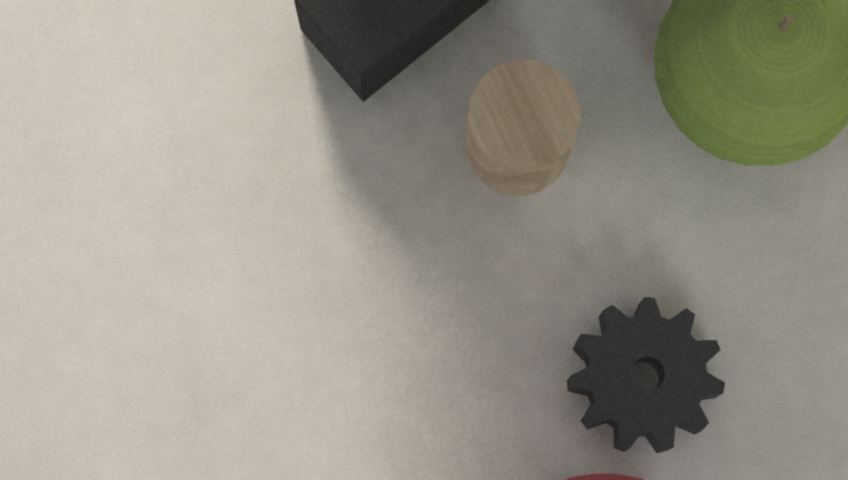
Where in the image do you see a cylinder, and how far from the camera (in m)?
(521, 127), 0.579 m

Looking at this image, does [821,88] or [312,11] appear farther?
[312,11]

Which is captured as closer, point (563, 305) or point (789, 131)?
point (789, 131)

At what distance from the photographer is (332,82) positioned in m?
0.629

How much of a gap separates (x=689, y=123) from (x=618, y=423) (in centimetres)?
11.0

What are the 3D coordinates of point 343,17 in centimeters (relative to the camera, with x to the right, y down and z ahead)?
(-2.9, -8.1, 59.8)

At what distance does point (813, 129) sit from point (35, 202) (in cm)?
28.7

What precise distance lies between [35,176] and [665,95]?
237 millimetres

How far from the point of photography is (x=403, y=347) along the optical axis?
1.997 ft

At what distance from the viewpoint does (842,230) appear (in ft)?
2.026

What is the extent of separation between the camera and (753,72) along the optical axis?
559 mm

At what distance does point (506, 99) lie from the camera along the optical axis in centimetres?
58.1

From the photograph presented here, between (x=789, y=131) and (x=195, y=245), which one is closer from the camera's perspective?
(x=789, y=131)

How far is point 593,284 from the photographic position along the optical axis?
613 millimetres

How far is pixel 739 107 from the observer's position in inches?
22.21

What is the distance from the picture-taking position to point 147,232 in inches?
24.31

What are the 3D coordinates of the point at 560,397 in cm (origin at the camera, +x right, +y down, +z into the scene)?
(5.0, 5.8, 60.5)

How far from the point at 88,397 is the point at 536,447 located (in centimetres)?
16.6
